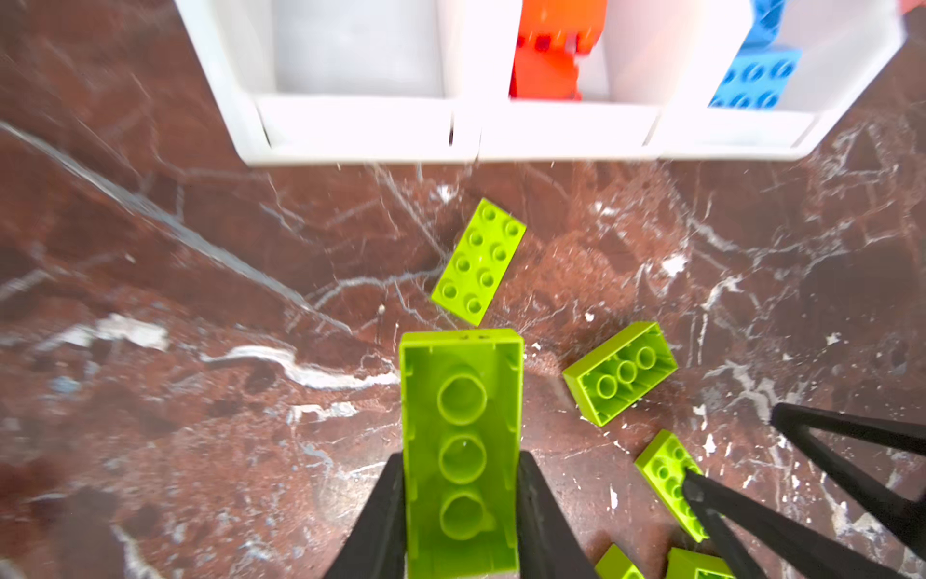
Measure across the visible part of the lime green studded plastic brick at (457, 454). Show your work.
Actual size ≈ 3.1 cm
Endpoints: (403, 456), (518, 452)
Size in pixels = √((518 − 403)² + (456 − 452)²) = 115 px
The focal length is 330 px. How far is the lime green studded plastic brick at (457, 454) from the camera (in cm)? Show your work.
Distance = focal length × actual size ÷ size in pixels = 330 × 3.1 ÷ 115 = 8.9 cm
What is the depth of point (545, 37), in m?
0.18
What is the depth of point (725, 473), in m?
0.23
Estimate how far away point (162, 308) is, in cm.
17.3
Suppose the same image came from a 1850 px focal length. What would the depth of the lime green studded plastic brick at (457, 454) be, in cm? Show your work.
Distance = focal length × actual size ÷ size in pixels = 1850 × 3.1 ÷ 115 = 49.9 cm
